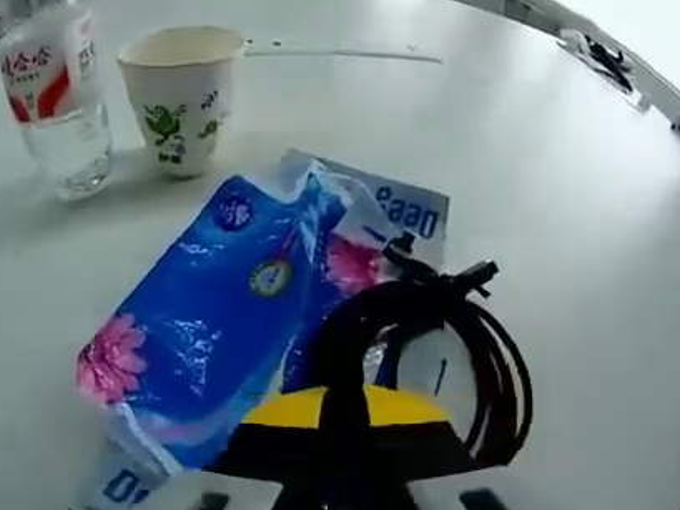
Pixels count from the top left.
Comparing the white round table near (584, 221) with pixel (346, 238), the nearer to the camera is pixel (346, 238).
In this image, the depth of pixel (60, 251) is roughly 0.15 metres.
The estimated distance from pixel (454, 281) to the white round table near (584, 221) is 0.20 metres.
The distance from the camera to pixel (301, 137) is 0.25 metres.
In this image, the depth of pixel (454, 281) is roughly 0.16 metres.
